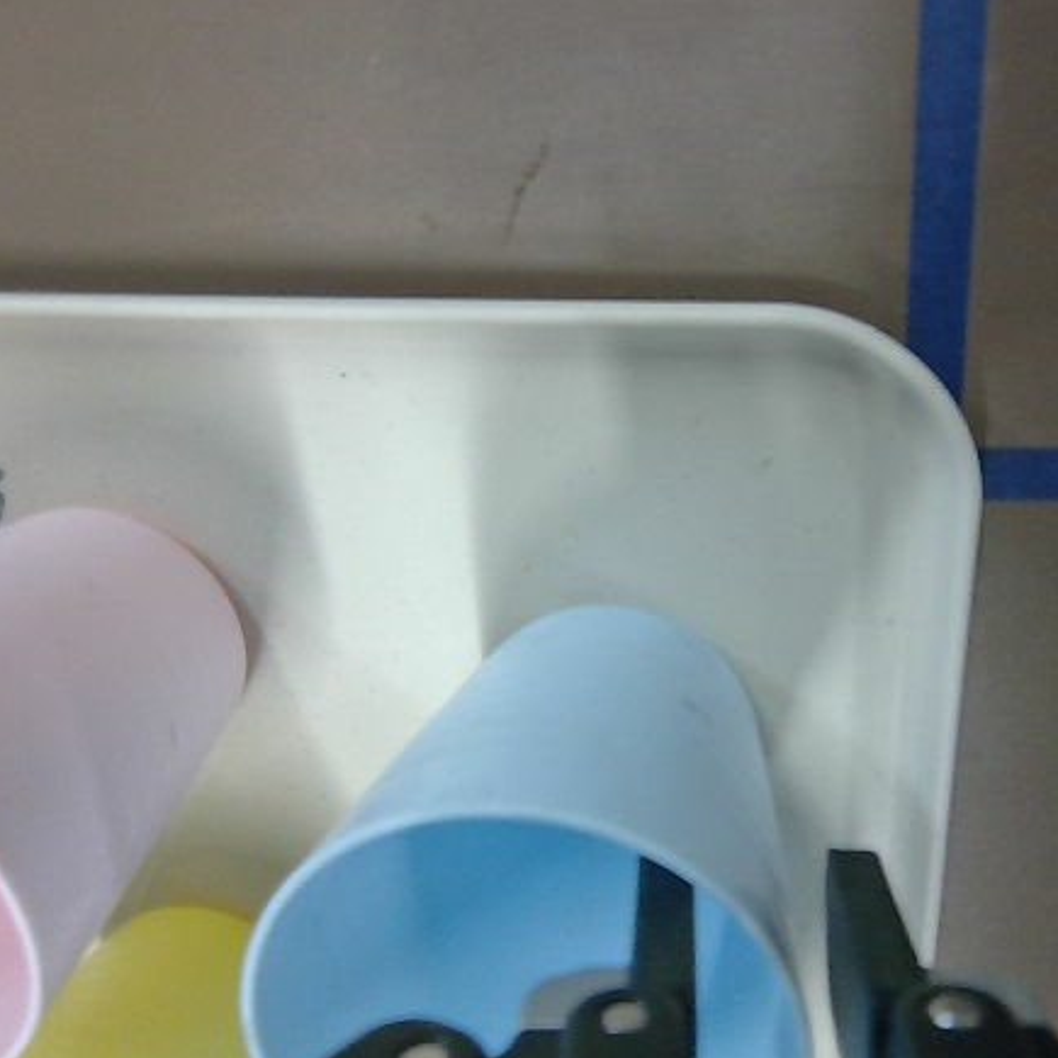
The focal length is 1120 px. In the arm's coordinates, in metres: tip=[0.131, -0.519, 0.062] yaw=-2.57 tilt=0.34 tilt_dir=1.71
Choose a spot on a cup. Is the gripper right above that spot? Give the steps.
Cup: at (69, 643)
Where the gripper would land: (777, 821)
Offset right in the picture ~ -0.115 m
Offset up in the picture ~ 0.025 m
Picture right, in the arm's axes = (cos(yaw), sin(yaw)) = (cos(-2.57), sin(-2.57)) = (-0.841, -0.541)
Picture up, in the arm's axes = (-sin(yaw), cos(yaw)) = (0.541, -0.841)
Move = offset right * picture right + offset up * picture up = -0.115 * (-0.841, -0.541) + 0.025 * (0.541, -0.841) = (0.110, 0.041) m
Target = tip + move = (0.131, -0.519) + (0.110, 0.041) = (0.241, -0.478) m
Distance to move = sqrt(0.110**2 + 0.041**2) = 0.117 m
Lined up (within 0.02 m)? 0.117 >= 0.02, so no
